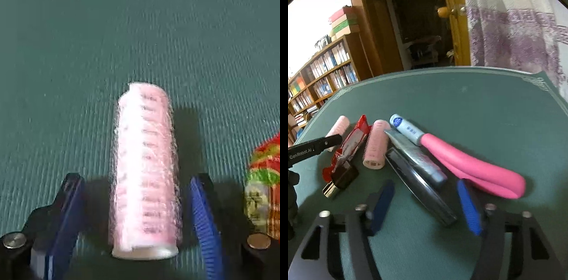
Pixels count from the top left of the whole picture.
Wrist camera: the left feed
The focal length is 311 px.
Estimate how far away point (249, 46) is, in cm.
21.1
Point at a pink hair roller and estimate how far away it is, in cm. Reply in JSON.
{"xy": [146, 176], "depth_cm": 11.1}
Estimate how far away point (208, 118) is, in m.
0.164
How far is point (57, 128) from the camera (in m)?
0.145
